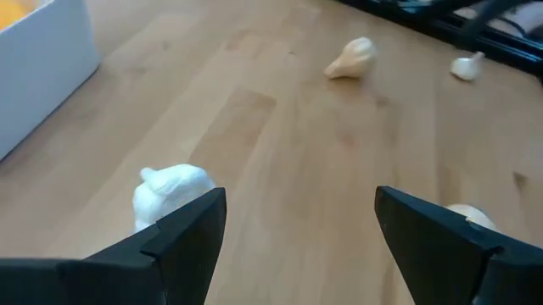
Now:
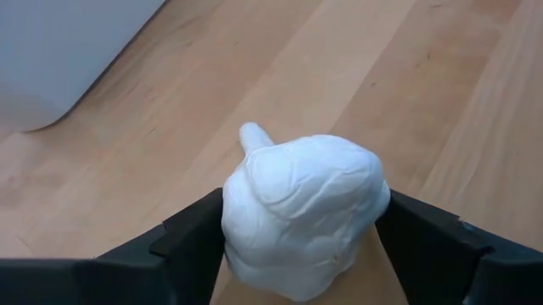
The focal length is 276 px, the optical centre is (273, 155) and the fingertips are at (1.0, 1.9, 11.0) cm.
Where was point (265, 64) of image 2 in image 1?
[135, 141]
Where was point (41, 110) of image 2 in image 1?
out of view
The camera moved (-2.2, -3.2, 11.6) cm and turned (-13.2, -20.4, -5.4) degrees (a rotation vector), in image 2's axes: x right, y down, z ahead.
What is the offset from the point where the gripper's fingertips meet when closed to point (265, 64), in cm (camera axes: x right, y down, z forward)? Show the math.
In image 1: (135, 141)
Lens distortion: small
Without the rotation = (135, 141) rotated by (13.2, 20.4, 5.4) degrees = (245, 72)
Shift in x = 245 − 265 = -20 px
Pixels from centre = 245 − 273 = -28 px
Depth = (focal length × move right − pixels from centre × move ahead) ÷ shift = (276 × (-2.2) − (-28) × 11.6) ÷ (-20) = (-607.2 − (-324.8)) ÷ (-20) = -282.4 ÷ (-20) = 14.1 cm
Right of the camera = (x − centre x) × depth ÷ focal length = (265 − 273) × 14.1 ÷ 276 = -0.4 cm
Down from the camera = (y − centre y) × depth ÷ focal length = (64 − 155) × 14.1 ÷ 276 = -4.6 cm
From the fingertips = (right, down, depth) − fingertips = (-0.4, -4.6, 14.1) − (1.0, 1.9, 11.0) = (-1.4, -6.5, 3.1) cm
If I closed now, would that point be between the fingertips? no
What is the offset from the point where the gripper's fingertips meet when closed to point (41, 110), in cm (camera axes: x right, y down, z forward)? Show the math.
In image 1: out of view, so can't triangulate
Depth by eye ≈ 13.3 cm
Right of the camera ≈ -11.4 cm
Down from the camera ≈ -2.2 cm
From the fingertips = (right, down, depth) − fingertips = (-11.4, -2.2, 13.3) − (1.0, 1.9, 11.0) = (-12.4, -4.1, 2.3) cm
If I closed now, would that point be between the fingertips? no
